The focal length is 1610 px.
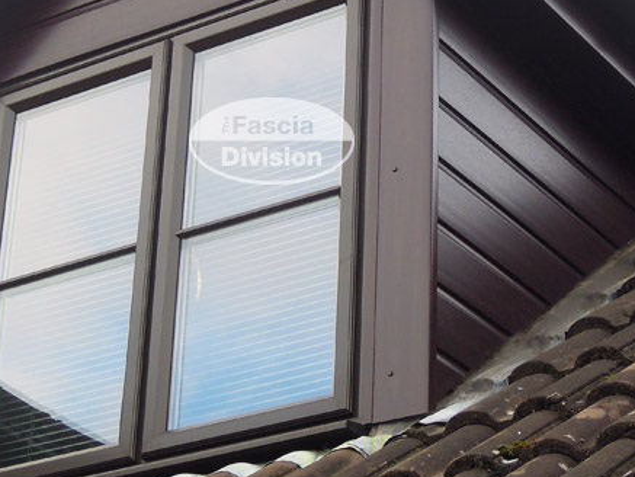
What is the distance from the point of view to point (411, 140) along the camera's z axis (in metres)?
4.57

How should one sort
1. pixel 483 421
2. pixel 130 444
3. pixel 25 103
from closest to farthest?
pixel 483 421 < pixel 130 444 < pixel 25 103

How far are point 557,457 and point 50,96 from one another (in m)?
2.73

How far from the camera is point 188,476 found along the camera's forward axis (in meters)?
4.44

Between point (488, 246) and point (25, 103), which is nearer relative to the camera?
point (488, 246)

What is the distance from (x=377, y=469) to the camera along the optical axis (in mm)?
3883

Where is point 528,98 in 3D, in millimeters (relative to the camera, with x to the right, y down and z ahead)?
(675, -450, 5180)

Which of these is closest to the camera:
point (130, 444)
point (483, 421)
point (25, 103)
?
point (483, 421)

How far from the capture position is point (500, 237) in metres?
4.84

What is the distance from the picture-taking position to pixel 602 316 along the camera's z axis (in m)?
4.57

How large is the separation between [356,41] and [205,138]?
591 mm

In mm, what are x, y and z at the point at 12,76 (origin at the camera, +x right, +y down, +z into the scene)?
(-1099, -582, 5766)

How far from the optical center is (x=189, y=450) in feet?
15.0

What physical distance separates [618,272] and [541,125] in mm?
536

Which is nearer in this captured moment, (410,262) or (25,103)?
(410,262)

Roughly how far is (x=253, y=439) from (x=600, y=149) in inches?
70.3

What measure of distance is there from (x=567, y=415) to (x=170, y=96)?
1942 mm

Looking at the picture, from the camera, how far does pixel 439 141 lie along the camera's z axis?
461 centimetres

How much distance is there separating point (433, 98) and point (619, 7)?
0.88m

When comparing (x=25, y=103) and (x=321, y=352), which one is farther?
(x=25, y=103)

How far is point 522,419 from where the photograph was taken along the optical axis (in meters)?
3.89

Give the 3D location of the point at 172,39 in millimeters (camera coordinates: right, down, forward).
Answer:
(-484, -660, 5344)

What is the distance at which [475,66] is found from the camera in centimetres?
494
